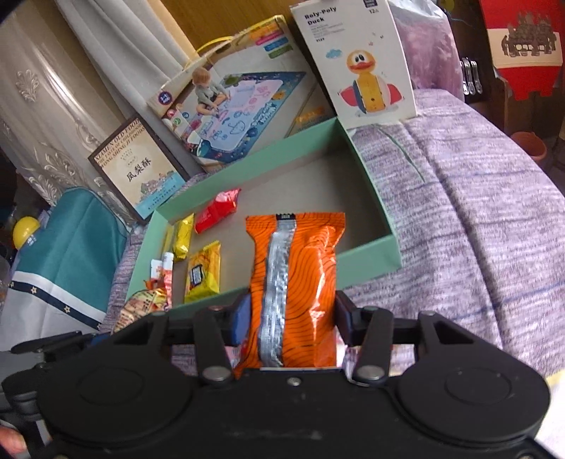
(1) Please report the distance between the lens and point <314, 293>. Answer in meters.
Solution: 0.125
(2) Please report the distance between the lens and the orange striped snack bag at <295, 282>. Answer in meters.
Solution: 0.129
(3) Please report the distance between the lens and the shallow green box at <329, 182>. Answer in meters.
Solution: 0.363
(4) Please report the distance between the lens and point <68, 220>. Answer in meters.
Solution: 0.453
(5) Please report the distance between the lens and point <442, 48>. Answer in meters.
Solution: 0.379
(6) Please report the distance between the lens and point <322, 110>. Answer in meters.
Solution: 0.465
